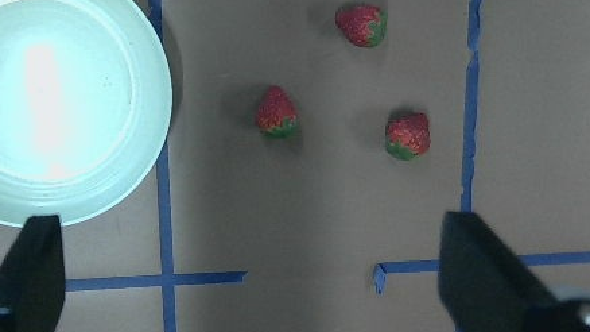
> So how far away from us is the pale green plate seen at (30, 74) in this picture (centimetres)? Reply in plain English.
The camera is separated from the pale green plate seen at (30, 74) by 46.1 cm.
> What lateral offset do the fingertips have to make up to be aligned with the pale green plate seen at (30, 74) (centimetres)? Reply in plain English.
The arm's lateral step to align the jaws with the pale green plate seen at (30, 74) is 14.6 cm left.
